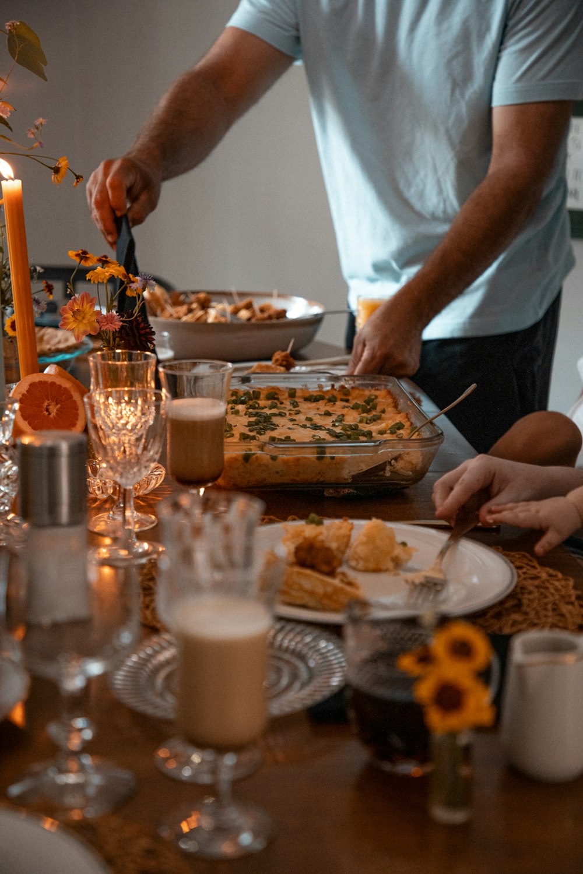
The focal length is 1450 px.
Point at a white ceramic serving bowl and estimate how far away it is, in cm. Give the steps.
Position in the image: (244, 331)
Edge pixels: (157, 333), (322, 317)
Apparent size = √((322 − 157)² + (333 − 317)²) = 166 px
True size ≈ 25.4 cm
Distance from the camera = focal length × true size / apparent size = 1450 × 25.4 / 166 = 221.9 cm
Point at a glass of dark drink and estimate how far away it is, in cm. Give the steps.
Position in the image: (385, 689)
Edge pixels: (369, 605), (400, 772)
Apparent size = √((400 − 369)² + (772 − 605)²) = 170 px
True size ≈ 11.3 cm
Distance from the camera = focal length × true size / apparent size = 1450 × 11.3 / 170 = 96.4 cm
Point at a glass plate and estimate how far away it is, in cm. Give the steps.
Position in the image: (286, 677)
Edge pixels: (109, 683), (345, 663)
Apparent size = √((345 − 109)² + (683 − 663)²) = 237 px
True size ≈ 17.0 cm
Distance from the camera = focal length × true size / apparent size = 1450 × 17.0 / 237 = 104.0 cm
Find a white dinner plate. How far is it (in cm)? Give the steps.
Position in the image: (390, 589)
Edge pixels: (260, 545), (515, 575)
Apparent size = √((515 − 260)² + (575 − 545)²) = 257 px
True size ≈ 21.7 cm
Distance from the camera = focal length × true size / apparent size = 1450 × 21.7 / 257 = 122.4 cm
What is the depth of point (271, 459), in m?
1.50
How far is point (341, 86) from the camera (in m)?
2.42
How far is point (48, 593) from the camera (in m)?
0.94
